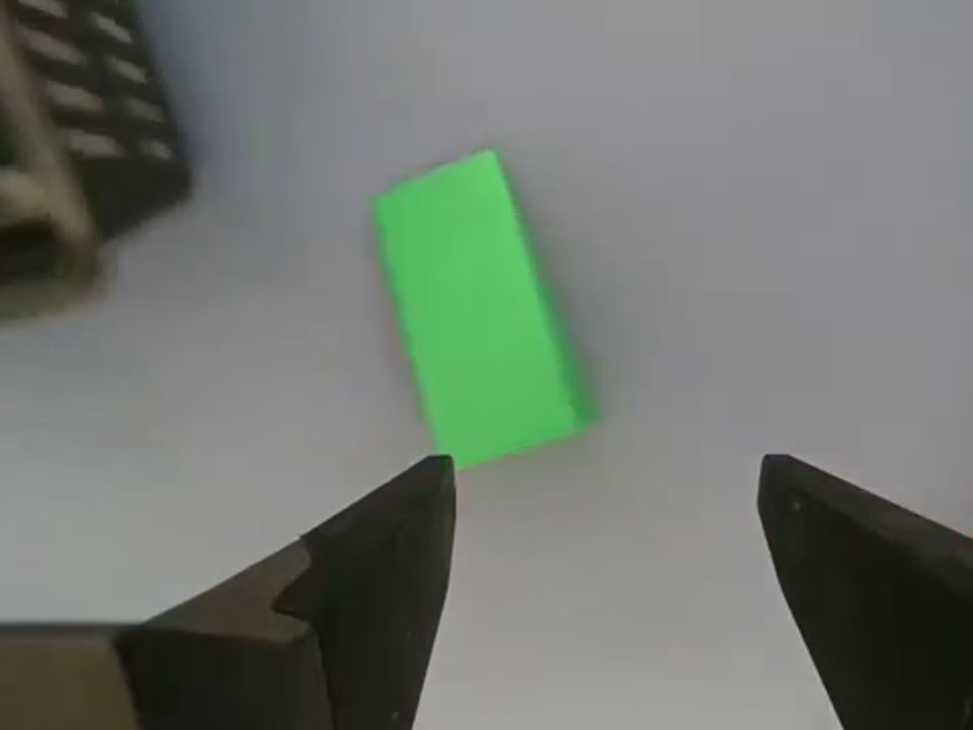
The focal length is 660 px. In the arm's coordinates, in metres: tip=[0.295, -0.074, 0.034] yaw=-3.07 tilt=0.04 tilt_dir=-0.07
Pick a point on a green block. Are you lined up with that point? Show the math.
Green block: at (503, 394)
Going straight down, the gripper lands at: (592, 365)
Gap right in the picture ≈ -0.021 m
Gap up in the picture ≈ 0.001 m
Picture right, in the arm's axes = (cos(yaw), sin(yaw)) = (cos(-3.07), sin(-3.07)) = (-0.997, -0.072)
Picture up, in the arm's axes = (-sin(yaw), cos(yaw)) = (0.072, -0.997)
Move = gap right × picture right + gap up × picture up = -0.021 × (-0.997, -0.072) + 0.001 × (0.072, -0.997) = (0.021, 0.001) m
Goal = tip + move = (0.295, -0.074) + (0.021, 0.001) = (0.316, -0.073) m
Distance to move = √(0.021² + 0.001²) = 0.021 m
Lined up (within 0.02 m)? 0.021 ≥ 0.02, so no
